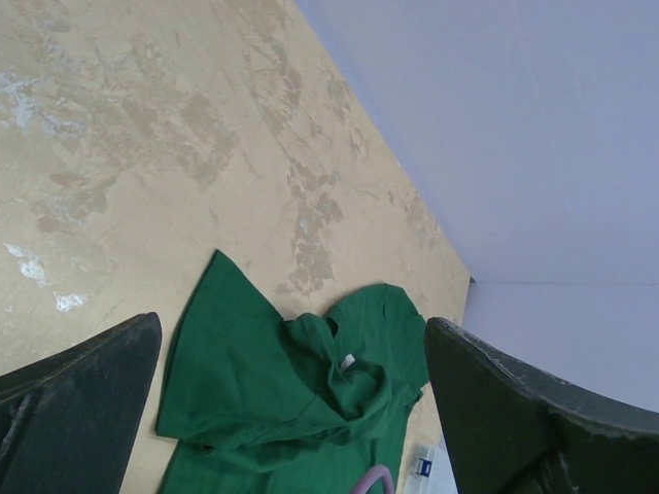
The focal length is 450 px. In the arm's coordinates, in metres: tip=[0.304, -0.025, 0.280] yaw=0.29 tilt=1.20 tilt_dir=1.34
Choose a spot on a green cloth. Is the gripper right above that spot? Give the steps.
Green cloth: pixel (284, 422)
Where the gripper would land: (5, 305)
Error right in the picture ≈ 0.219 m
Error up in the picture ≈ -0.115 m
Picture right, in the arm's axes = (cos(yaw), sin(yaw)) = (cos(0.29), sin(0.29)) = (0.958, 0.286)
Picture up, in the arm's axes = (-sin(yaw), cos(yaw)) = (-0.286, 0.958)
Move = error right · picture right + error up · picture up = 0.219 · (0.958, 0.286) + (-0.115) · (-0.286, 0.958) = (0.243, -0.048) m
Target = tip + move = (0.304, -0.025) + (0.243, -0.048) = (0.547, -0.073) m
Distance to move = √(0.243² + (-0.048)²) = 0.248 m
Lined up (within 0.02 m)? 0.248 ≥ 0.02, so no
